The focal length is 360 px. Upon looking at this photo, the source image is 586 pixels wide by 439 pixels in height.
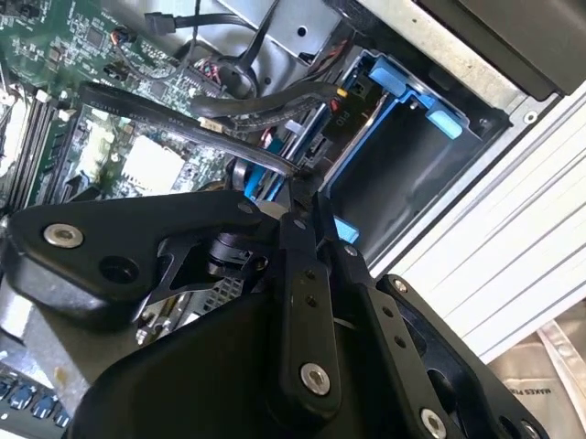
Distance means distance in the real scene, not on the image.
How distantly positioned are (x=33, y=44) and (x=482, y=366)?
1.203ft

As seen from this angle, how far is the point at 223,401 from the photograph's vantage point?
0.060m

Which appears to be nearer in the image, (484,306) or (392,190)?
(392,190)

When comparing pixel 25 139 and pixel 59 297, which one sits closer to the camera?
pixel 59 297

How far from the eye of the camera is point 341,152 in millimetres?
176

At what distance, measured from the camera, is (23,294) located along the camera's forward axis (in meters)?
0.064

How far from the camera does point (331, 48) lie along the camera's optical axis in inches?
8.01

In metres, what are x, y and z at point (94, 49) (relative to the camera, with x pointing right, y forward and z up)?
(-0.157, 0.285, 0.134)

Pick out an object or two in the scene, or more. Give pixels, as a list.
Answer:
- black flat cable (184, 123)

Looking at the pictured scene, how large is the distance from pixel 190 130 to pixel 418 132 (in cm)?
15.7

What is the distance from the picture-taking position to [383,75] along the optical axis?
149mm

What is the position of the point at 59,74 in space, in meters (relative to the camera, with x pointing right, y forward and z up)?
(-0.192, 0.296, 0.119)

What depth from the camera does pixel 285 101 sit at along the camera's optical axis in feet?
0.482

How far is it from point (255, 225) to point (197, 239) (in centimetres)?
2.0

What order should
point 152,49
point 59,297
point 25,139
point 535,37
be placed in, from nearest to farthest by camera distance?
point 59,297
point 535,37
point 152,49
point 25,139

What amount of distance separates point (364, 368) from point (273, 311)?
23mm

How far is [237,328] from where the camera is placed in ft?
0.247

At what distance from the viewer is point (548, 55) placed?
132 millimetres
